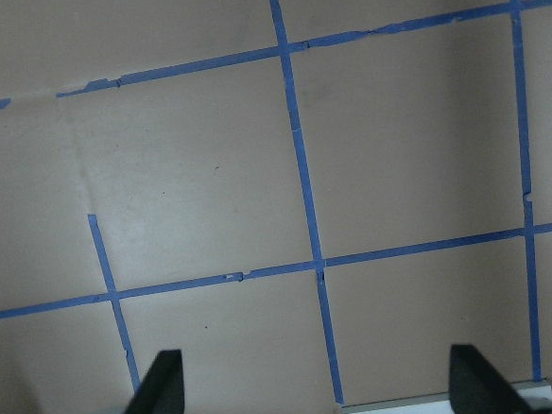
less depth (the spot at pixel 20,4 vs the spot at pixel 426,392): The spot at pixel 20,4
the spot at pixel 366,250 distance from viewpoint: 50 centimetres
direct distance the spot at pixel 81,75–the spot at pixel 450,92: 39 centimetres
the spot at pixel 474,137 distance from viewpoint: 46 centimetres
